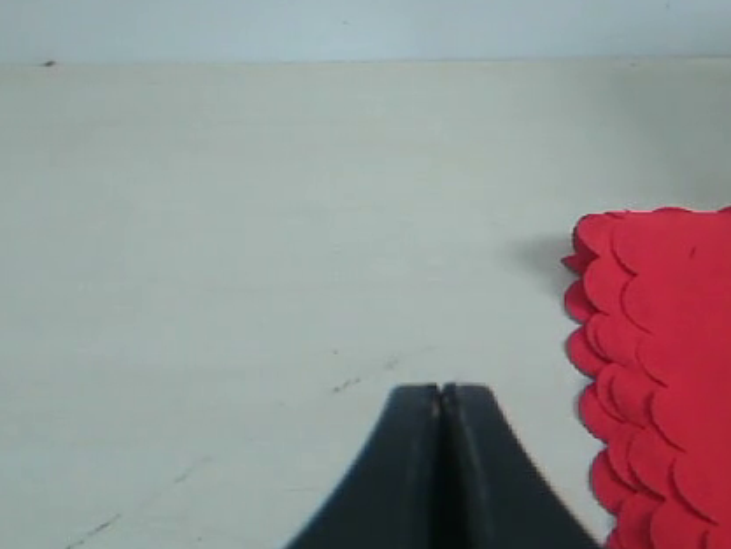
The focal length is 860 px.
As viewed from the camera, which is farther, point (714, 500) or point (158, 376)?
point (158, 376)

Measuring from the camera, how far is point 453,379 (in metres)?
0.399

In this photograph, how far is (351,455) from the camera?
0.368 m

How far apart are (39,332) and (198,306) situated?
75 millimetres

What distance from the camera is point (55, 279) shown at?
47.0 cm

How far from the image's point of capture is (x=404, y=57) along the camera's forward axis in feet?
2.216

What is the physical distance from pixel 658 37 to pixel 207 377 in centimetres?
46.2

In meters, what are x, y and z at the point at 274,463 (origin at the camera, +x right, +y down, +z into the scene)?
(-0.037, 0.078, 0.367)

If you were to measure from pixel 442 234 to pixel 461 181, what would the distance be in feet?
0.193

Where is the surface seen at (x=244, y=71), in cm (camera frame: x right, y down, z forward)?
(-9.3, -15.7, 66.7)

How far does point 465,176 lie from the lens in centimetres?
53.7

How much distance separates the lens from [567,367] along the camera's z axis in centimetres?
40.1

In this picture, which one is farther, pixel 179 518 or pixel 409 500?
pixel 179 518

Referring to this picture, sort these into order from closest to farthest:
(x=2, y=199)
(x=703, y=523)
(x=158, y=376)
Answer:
(x=703, y=523)
(x=158, y=376)
(x=2, y=199)

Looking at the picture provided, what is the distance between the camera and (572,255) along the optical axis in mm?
462

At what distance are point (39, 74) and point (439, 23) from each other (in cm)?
30.4

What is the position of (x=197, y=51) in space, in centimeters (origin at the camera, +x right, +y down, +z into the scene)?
(-13.0, -17.3, 67.5)

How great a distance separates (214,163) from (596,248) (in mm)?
252

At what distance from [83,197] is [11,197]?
42 mm

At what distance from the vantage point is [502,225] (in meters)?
0.493

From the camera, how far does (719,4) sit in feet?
2.115

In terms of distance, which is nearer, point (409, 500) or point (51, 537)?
point (409, 500)

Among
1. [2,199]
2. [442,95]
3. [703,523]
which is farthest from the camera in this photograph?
[442,95]
